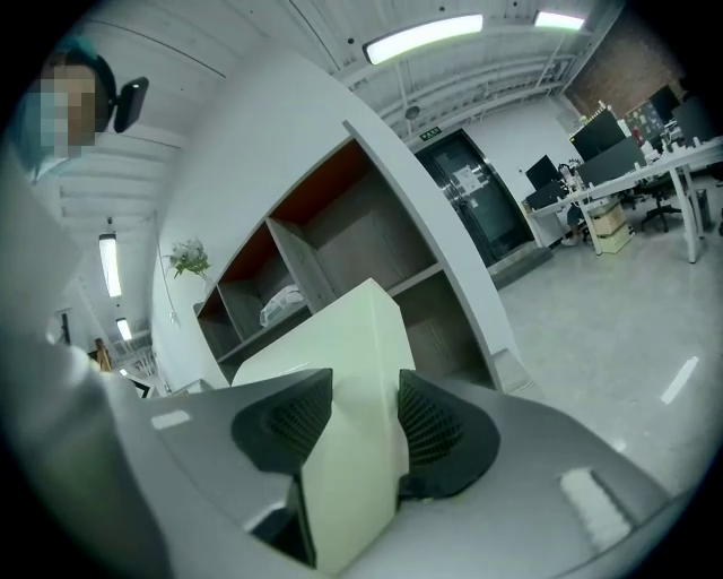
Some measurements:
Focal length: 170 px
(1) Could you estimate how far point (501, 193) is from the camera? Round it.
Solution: 8 feet
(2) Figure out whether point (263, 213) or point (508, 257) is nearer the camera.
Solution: point (263, 213)
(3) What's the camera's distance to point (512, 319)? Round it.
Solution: 5 feet
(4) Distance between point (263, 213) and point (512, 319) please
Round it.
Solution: 7 feet
